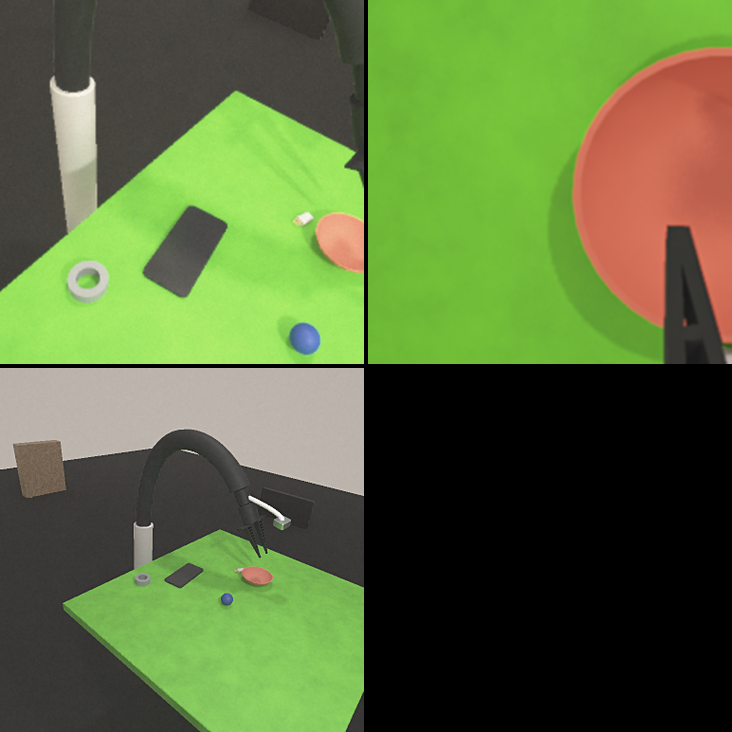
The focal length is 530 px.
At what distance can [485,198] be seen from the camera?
9.97 inches

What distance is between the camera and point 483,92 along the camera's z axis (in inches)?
9.63

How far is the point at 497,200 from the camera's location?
0.252 metres

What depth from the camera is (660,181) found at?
0.749 feet

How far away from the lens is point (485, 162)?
0.821ft

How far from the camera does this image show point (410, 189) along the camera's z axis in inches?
10.30
